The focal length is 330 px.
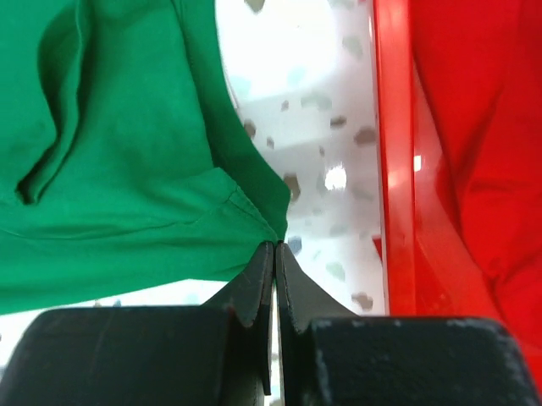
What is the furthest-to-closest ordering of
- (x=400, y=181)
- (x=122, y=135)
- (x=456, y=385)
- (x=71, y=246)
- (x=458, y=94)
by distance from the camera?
(x=71, y=246)
(x=122, y=135)
(x=458, y=94)
(x=400, y=181)
(x=456, y=385)

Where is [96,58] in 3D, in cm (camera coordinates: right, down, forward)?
(-11.0, -9.1, 20.1)

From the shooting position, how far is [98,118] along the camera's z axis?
0.698 feet

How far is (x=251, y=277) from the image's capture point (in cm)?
9.9

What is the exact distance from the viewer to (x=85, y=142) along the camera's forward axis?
21.7cm

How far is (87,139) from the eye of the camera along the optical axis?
21.7 cm

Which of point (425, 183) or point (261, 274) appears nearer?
point (261, 274)

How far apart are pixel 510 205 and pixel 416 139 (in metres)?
0.07

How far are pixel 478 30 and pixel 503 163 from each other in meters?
0.08

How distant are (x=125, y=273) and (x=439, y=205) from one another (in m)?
0.23

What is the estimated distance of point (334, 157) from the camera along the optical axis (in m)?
0.22

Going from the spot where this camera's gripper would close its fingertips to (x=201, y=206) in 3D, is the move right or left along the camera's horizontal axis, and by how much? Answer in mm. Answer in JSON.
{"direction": "left", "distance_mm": 49}

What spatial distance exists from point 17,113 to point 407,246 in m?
0.24

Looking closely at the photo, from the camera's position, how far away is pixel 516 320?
243 mm

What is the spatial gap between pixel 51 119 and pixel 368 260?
0.771 ft

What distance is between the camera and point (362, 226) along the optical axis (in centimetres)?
23.8

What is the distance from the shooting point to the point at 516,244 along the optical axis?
22.2cm

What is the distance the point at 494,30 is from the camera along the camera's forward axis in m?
0.18

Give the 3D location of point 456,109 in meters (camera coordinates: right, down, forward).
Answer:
(0.105, -0.058, 0.194)

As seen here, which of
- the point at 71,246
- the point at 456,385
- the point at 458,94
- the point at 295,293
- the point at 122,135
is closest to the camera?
the point at 456,385

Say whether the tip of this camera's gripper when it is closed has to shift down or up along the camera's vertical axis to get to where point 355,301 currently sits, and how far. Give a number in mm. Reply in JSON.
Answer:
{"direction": "down", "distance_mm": 56}

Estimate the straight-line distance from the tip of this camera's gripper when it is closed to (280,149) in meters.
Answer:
0.09

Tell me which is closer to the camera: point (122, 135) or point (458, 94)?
point (458, 94)

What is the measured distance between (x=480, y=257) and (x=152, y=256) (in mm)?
231

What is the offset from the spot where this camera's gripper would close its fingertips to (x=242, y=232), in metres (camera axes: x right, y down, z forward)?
(-0.022, -0.002, 0.077)

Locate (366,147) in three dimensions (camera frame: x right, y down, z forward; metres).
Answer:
(0.058, -0.040, 0.218)
